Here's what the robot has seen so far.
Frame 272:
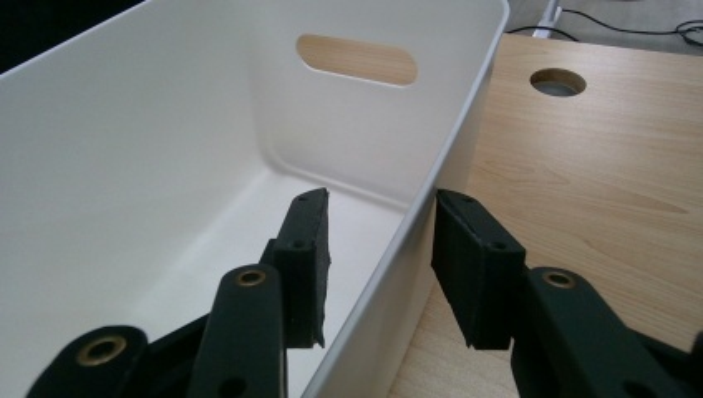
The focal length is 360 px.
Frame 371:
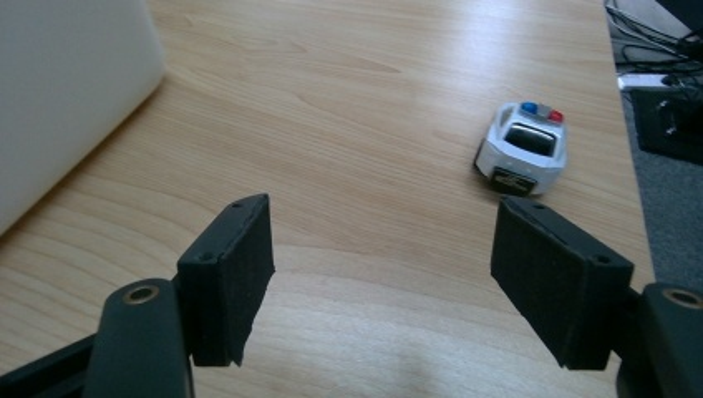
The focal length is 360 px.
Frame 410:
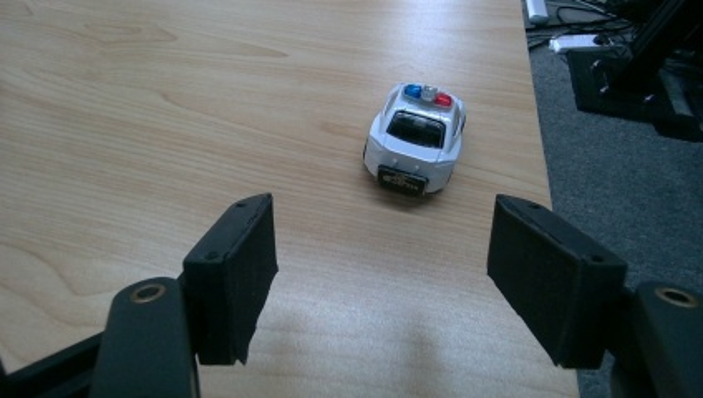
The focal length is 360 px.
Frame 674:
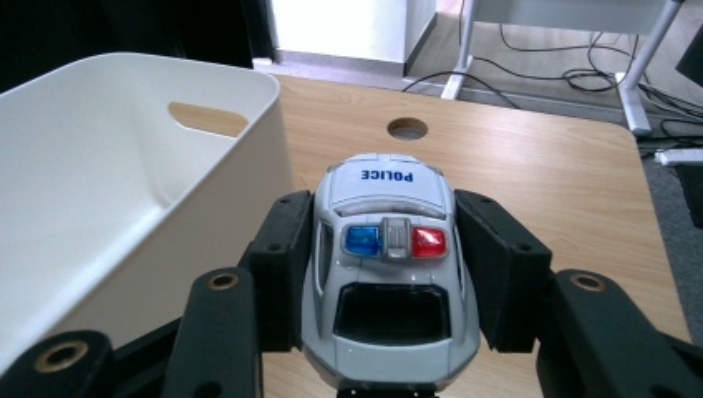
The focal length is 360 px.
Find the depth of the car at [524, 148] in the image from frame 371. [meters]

Close to 0.179 m.

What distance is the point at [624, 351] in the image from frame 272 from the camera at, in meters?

It's 0.052 m away.

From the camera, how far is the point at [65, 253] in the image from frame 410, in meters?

Estimated at 0.146 m.

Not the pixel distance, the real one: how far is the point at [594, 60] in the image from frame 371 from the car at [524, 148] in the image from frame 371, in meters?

approx 0.161 m

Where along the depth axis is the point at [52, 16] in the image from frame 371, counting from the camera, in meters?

0.154 m or so.

